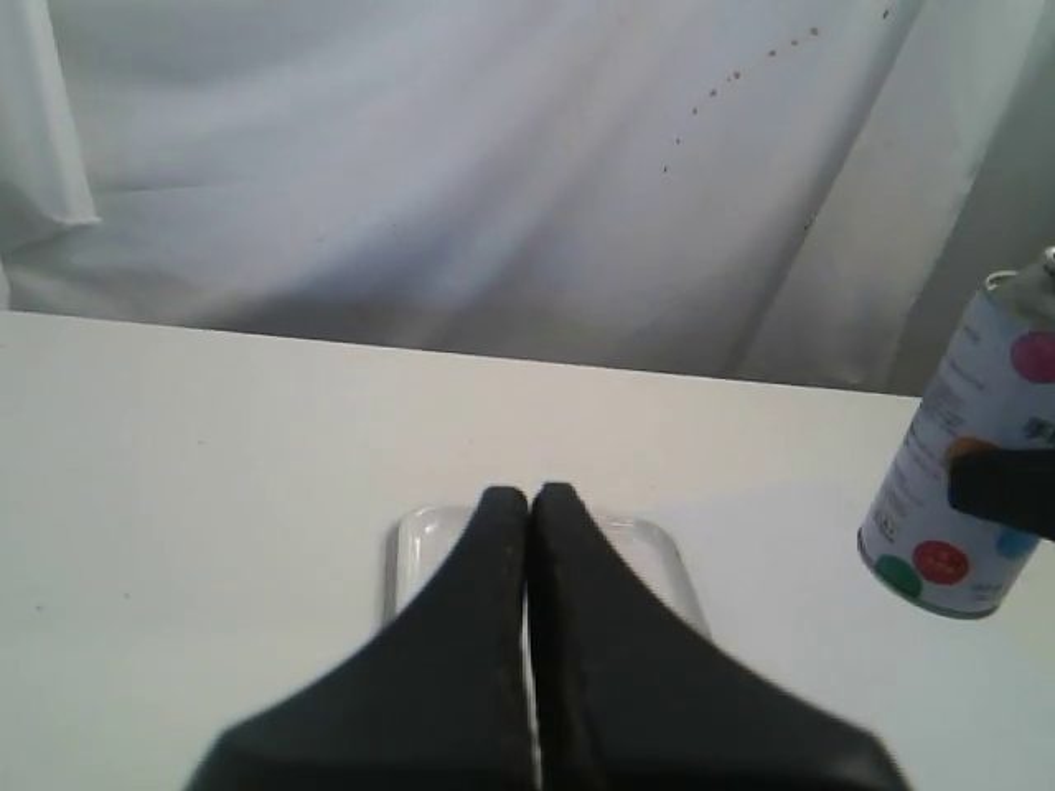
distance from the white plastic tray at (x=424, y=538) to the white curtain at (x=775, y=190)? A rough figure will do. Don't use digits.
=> Twenty-two inches
